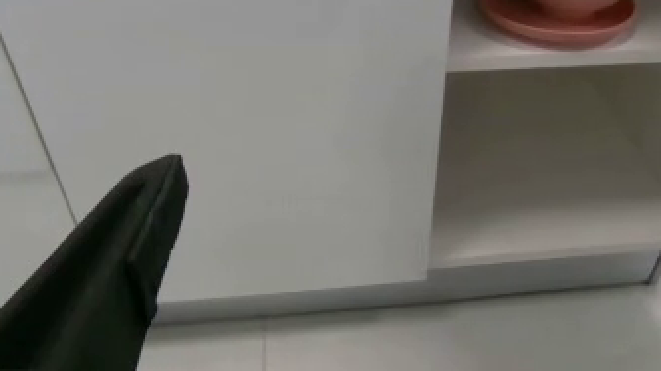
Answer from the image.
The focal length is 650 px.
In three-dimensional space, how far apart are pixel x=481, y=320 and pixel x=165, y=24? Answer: 562 mm.
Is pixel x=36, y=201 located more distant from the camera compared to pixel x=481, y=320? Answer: No.
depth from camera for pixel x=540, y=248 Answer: 822 mm.
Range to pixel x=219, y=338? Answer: 876 mm.
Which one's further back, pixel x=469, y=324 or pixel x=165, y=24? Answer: Pixel x=469, y=324.
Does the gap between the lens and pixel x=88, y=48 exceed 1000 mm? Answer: No.
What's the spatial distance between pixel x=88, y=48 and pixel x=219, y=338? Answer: 435 mm.
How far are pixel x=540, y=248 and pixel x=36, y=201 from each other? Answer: 593 mm.
